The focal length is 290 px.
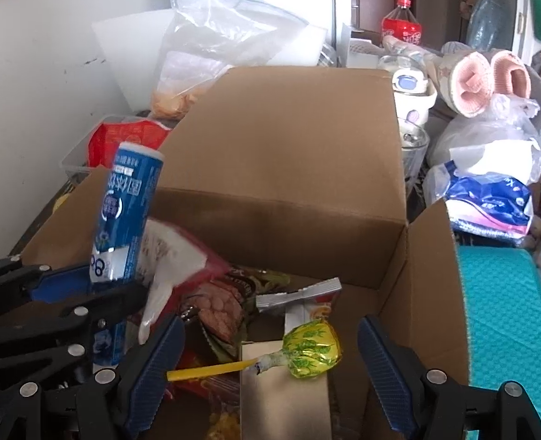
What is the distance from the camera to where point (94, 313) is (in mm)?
113

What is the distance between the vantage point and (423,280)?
0.466 ft

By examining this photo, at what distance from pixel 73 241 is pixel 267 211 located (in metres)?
0.157

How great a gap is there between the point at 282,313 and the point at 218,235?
90mm

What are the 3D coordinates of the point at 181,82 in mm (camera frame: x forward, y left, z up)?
(371, 127, 200)

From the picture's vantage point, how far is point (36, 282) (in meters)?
0.120

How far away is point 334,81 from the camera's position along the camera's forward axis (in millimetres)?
319

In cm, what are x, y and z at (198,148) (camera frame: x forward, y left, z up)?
(26.0, 6.7, 6.7)

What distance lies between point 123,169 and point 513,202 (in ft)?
1.315

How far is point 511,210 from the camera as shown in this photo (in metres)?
0.268

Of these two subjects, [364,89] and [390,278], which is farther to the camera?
[364,89]

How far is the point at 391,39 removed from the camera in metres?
0.387

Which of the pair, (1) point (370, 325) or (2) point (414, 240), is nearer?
(1) point (370, 325)

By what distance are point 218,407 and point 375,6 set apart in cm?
389.0

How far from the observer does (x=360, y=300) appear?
239mm

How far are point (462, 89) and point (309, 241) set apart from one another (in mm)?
301

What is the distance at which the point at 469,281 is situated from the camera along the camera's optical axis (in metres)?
0.238

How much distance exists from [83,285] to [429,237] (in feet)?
0.687

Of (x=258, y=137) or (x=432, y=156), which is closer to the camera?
(x=258, y=137)

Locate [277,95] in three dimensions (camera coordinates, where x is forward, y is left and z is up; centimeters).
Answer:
(30.9, -0.8, 14.2)

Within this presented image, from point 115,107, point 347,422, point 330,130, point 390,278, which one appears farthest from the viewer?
point 115,107

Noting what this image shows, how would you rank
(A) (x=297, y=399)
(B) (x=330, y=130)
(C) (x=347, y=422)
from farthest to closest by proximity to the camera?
1. (B) (x=330, y=130)
2. (C) (x=347, y=422)
3. (A) (x=297, y=399)

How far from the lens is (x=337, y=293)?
0.210m
